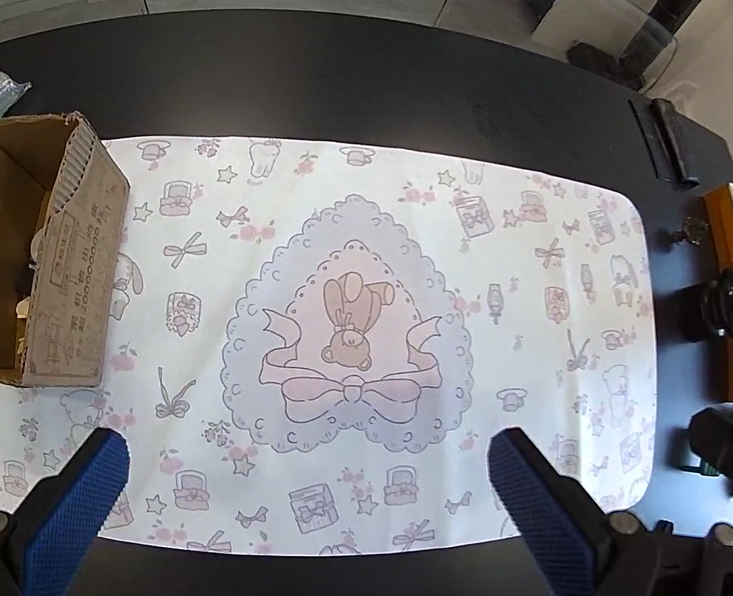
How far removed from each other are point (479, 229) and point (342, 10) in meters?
1.39

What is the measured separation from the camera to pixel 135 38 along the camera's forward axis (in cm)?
40.0

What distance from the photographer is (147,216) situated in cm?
36.3

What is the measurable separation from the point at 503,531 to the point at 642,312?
31.3 centimetres

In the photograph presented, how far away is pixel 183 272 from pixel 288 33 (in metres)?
0.32

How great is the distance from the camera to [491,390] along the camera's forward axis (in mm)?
400

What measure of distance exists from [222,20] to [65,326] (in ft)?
1.34

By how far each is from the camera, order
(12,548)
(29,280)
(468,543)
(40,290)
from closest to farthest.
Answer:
1. (12,548)
2. (40,290)
3. (29,280)
4. (468,543)

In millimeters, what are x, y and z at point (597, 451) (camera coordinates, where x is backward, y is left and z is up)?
(-415, -267, -169)

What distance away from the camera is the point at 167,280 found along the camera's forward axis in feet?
1.17

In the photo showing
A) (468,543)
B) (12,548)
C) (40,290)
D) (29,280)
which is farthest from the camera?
(468,543)

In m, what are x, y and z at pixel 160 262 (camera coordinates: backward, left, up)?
(-0.358, 0.186, 0.033)

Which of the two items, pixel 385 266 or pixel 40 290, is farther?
pixel 385 266

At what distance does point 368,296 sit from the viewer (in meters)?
0.39

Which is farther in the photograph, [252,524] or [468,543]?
[468,543]

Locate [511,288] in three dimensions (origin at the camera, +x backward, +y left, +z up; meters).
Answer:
(-0.426, -0.150, 0.010)

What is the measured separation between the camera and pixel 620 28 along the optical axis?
1.30m

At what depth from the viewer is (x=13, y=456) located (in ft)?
0.95

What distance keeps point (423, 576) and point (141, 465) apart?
0.29 meters

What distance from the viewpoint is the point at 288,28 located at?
0.44 m

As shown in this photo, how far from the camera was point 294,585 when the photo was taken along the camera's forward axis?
32.7 cm

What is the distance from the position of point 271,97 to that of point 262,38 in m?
0.10

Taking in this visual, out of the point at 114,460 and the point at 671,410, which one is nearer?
the point at 114,460
